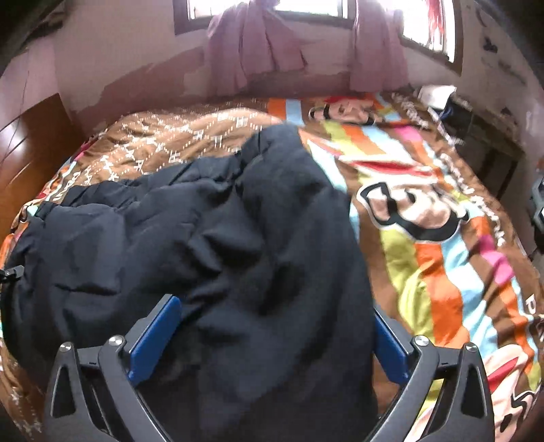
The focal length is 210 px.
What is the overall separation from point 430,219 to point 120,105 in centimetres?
148.2

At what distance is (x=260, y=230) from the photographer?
13.5cm

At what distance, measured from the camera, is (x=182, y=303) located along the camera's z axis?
0.11 meters

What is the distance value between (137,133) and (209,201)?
2.431ft

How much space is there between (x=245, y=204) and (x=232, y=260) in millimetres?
44

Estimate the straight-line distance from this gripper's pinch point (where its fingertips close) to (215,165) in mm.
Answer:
127

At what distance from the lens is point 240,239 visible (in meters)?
0.13

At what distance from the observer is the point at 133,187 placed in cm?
18.2

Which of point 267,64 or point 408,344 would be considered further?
point 267,64

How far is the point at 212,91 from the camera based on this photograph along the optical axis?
2.712ft

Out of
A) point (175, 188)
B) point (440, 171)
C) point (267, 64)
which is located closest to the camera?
point (175, 188)

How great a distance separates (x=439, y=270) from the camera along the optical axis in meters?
0.29

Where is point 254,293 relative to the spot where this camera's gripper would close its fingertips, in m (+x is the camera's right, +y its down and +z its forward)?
(-0.009, -0.004, -0.014)

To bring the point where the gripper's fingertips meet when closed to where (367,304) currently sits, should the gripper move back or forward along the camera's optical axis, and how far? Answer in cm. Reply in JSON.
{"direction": "back", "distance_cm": 3.7}

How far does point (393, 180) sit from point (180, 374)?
491 millimetres

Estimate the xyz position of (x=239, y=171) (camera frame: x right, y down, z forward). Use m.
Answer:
(-0.025, -0.056, 0.174)

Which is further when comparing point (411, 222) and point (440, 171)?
point (440, 171)

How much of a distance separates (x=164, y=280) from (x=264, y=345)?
0.226ft

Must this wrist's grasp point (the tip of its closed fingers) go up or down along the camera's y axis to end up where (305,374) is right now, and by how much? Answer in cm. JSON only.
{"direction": "down", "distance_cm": 3.0}

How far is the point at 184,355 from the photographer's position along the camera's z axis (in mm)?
98

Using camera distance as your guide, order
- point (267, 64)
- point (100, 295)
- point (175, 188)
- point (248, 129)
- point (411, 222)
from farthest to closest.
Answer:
point (267, 64), point (248, 129), point (411, 222), point (175, 188), point (100, 295)

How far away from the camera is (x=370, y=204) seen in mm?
335

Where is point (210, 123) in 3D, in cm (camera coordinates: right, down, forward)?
(-14.1, -27.4, 43.8)

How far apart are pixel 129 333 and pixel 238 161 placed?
0.534 ft

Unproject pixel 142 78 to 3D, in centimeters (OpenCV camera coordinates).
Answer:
(-68.4, -85.5, 72.8)

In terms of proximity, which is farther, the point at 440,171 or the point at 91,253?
the point at 440,171

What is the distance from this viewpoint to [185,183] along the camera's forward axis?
0.519 feet
